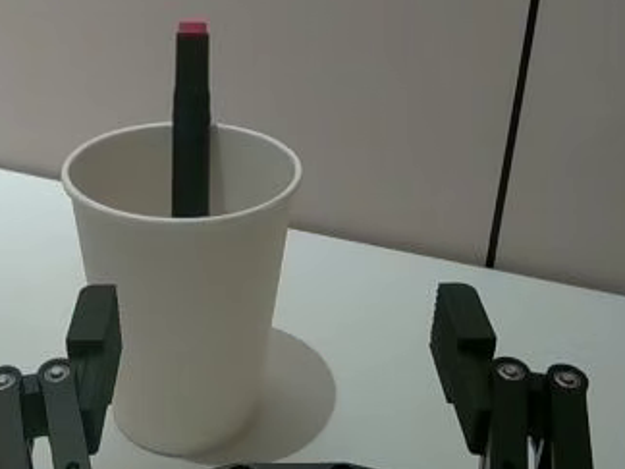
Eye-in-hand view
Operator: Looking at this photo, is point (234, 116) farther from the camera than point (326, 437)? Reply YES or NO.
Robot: YES
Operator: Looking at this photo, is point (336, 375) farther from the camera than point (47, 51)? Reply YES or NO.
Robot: NO
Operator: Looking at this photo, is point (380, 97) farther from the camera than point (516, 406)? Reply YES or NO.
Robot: YES
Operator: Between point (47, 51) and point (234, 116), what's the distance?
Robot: 13.3 centimetres
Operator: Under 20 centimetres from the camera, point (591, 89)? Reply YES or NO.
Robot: NO
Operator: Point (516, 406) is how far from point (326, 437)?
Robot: 17.8 centimetres
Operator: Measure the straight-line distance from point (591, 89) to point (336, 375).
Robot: 18.9 centimetres
